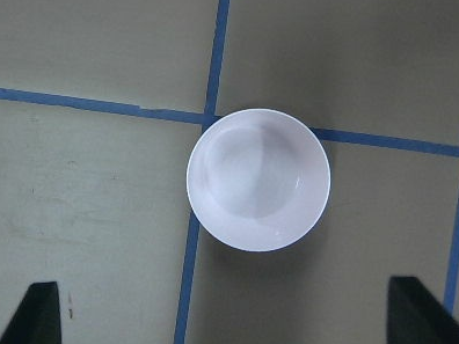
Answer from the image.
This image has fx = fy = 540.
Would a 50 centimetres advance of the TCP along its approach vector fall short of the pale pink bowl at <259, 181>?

Nope.

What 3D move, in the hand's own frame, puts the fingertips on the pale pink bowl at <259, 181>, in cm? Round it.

right 6, down 5, forward 32

